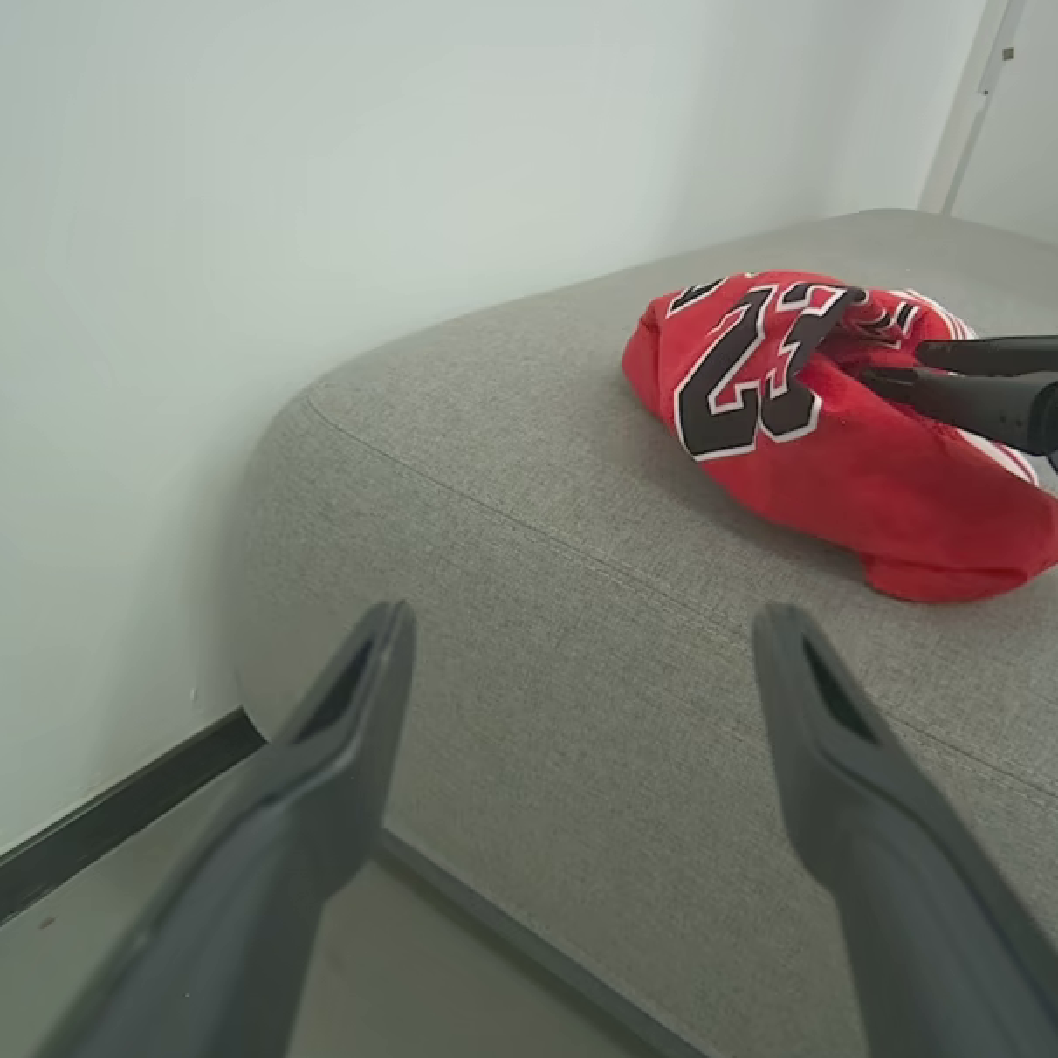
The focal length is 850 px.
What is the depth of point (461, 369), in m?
0.476
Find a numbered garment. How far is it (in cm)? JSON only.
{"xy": [847, 468], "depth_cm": 34.2}
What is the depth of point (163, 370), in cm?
45.7
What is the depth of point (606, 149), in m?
0.690
